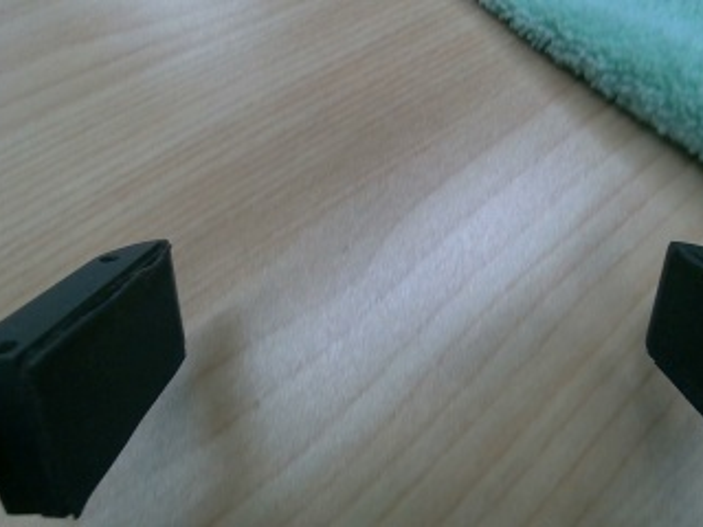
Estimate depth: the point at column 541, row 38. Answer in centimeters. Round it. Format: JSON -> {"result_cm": 13}
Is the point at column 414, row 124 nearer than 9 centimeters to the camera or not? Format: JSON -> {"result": false}
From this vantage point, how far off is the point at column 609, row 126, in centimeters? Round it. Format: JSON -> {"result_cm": 12}
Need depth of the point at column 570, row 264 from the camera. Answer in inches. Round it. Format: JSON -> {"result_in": 4}
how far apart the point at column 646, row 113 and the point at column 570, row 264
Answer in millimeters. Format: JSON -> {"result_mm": 50}
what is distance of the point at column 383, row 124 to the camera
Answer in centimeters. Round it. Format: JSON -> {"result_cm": 13}
